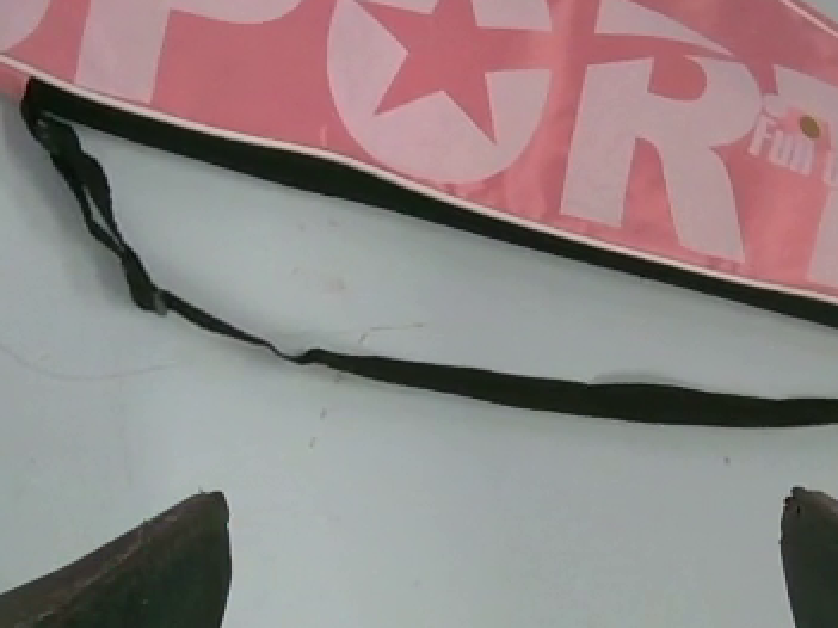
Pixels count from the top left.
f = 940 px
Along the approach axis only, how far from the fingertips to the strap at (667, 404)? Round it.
Approx. 17cm.
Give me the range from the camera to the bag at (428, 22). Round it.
Approx. 38cm.
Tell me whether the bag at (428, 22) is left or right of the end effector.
Left.
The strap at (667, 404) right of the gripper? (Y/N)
Y.
